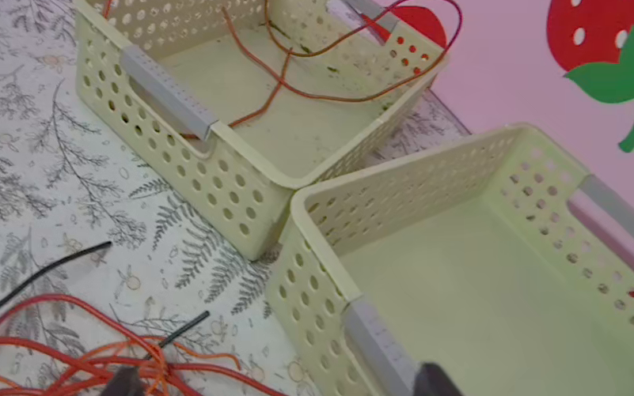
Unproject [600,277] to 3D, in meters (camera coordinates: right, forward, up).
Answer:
(0.228, 0.469, -0.055)

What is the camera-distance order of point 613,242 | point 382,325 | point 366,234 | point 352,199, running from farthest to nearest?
point 613,242 → point 366,234 → point 352,199 → point 382,325

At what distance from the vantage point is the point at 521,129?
1.558 ft

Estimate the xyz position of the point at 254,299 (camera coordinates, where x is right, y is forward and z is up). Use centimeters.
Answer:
(-4.1, 35.5, -5.8)

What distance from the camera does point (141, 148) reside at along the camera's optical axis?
379mm

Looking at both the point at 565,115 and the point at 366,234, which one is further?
the point at 565,115

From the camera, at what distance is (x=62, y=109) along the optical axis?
0.39 metres

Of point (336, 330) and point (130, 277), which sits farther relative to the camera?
point (130, 277)

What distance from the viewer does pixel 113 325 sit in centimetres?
29.5

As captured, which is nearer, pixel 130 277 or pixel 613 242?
pixel 130 277

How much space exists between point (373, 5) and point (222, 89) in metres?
0.18

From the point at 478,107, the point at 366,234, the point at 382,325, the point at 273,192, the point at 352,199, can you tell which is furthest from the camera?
the point at 478,107

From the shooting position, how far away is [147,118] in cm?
35.6

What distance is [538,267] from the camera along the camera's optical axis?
0.49m

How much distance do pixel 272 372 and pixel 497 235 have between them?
255 millimetres

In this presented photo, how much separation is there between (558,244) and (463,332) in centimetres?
14.4

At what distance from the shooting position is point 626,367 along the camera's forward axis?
450mm

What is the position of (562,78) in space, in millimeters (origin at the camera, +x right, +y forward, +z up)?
(250, 554, 118)

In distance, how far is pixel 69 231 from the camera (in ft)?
1.08

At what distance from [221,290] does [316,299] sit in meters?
0.07

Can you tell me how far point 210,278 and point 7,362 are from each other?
11.9 cm

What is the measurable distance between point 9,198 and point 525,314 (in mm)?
377

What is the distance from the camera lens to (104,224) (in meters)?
0.34
